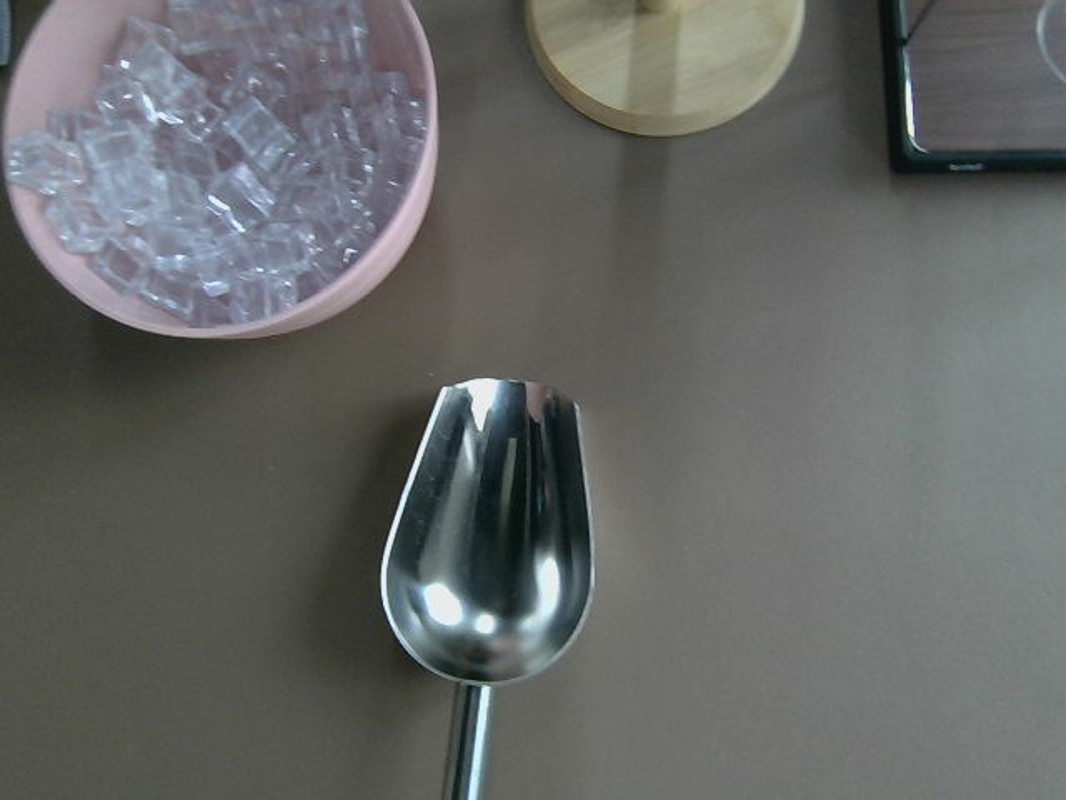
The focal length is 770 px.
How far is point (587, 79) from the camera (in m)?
0.45
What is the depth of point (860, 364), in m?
0.42
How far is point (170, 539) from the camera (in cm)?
44.8
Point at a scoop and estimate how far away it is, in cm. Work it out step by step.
Position in the image: (487, 565)
Edge pixels: (382, 589), (592, 589)
Apparent size = 592 - 382 = 210 px
Actual size ≈ 10.1 cm
Depth = focal length * actual size / apparent size = 770 * 10.1 / 210 = 37.0 cm
